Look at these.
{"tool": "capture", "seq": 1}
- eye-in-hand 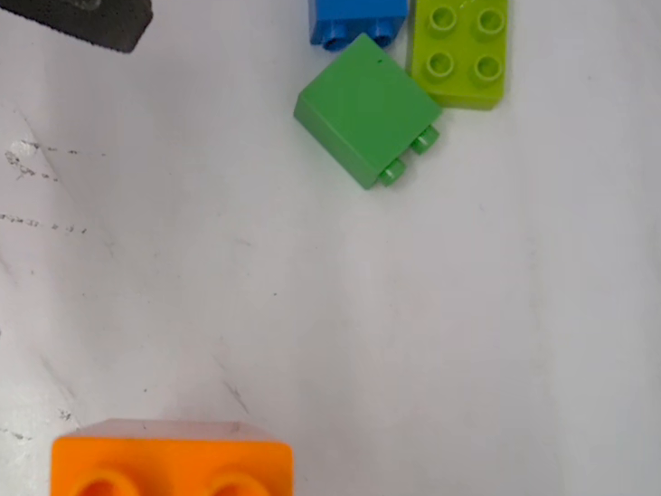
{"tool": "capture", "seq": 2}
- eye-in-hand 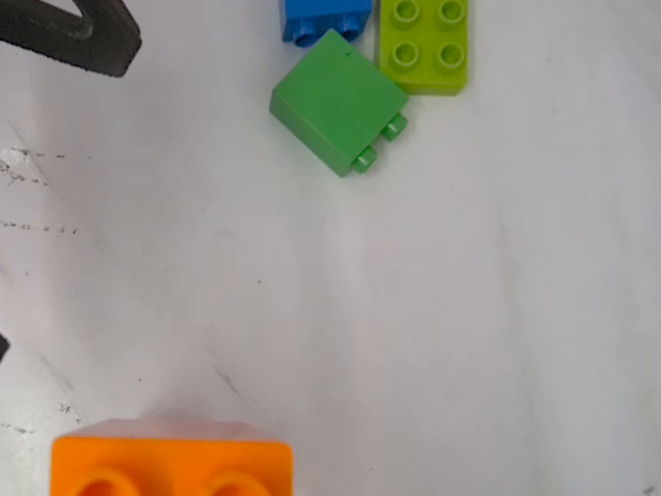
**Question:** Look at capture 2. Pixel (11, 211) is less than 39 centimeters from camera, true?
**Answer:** Yes

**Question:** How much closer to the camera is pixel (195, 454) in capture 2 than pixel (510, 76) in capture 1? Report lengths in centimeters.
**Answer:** 18.6 centimeters

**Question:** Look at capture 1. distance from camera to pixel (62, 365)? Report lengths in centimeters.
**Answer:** 19.9 centimeters

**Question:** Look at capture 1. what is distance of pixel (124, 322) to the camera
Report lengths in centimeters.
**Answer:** 20.7 centimeters

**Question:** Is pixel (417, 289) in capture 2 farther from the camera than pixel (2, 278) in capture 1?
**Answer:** Yes

